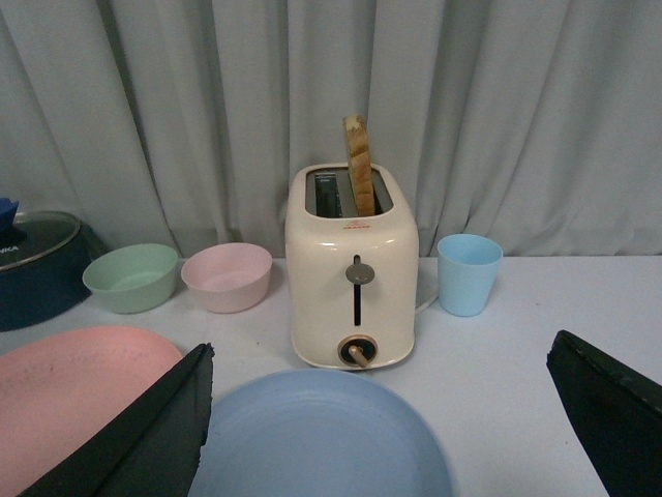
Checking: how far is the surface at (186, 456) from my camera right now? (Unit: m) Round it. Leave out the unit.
0.08

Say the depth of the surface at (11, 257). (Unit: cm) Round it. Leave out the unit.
49

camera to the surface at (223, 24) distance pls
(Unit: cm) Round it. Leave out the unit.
45

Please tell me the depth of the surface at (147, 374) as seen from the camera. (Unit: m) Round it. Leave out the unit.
0.43

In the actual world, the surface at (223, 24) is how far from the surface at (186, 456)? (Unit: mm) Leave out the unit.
474

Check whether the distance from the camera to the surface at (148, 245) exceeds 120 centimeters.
Nope.

